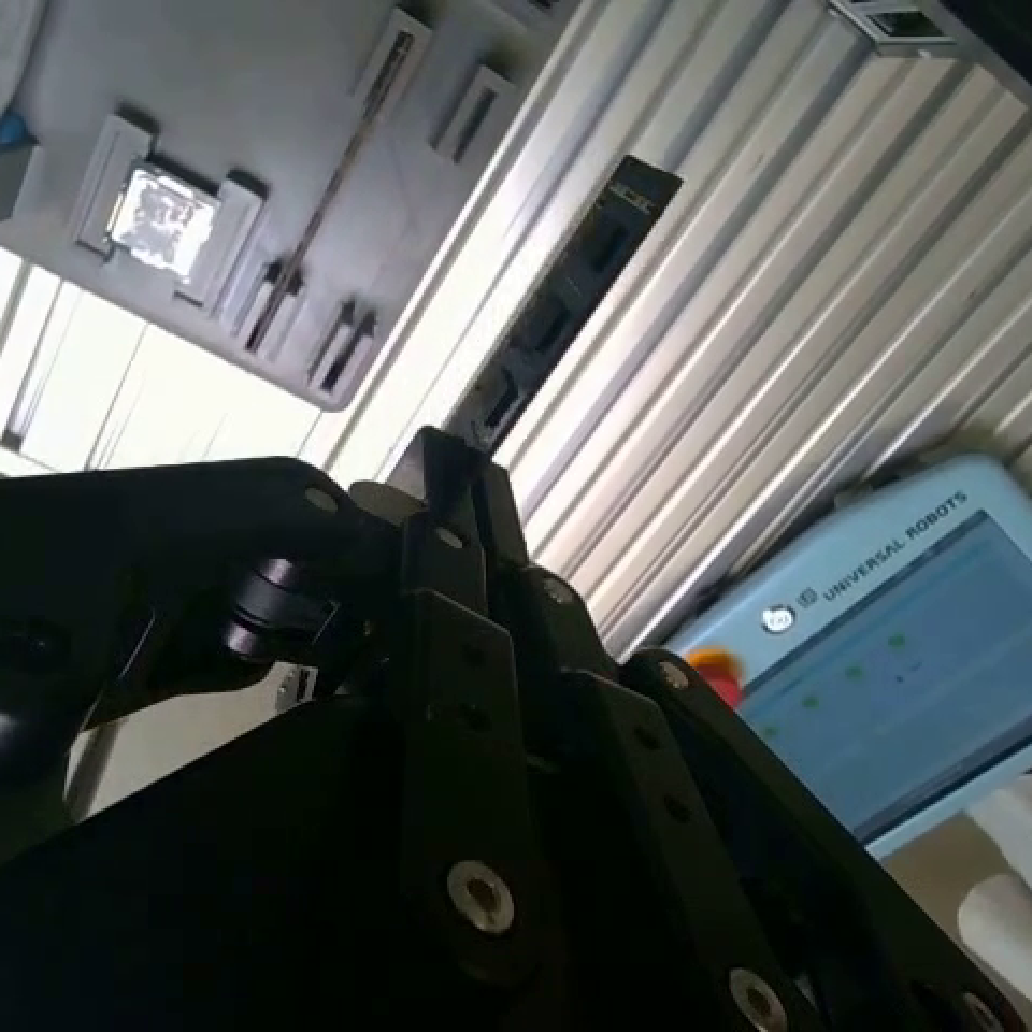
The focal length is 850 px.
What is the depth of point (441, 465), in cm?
14.6
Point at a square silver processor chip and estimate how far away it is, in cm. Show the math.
Location: (162, 216)
Endpoints: (118, 199), (203, 242)
Size in the image = √((203 - 118)² + (242 - 199)²) = 95 px
Physical size ≈ 3.6 cm
Distance = focal length · physical size / size in the image = 850 · 3.6 / 95 = 32.2 cm
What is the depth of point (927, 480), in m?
0.397
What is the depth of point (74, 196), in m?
0.342
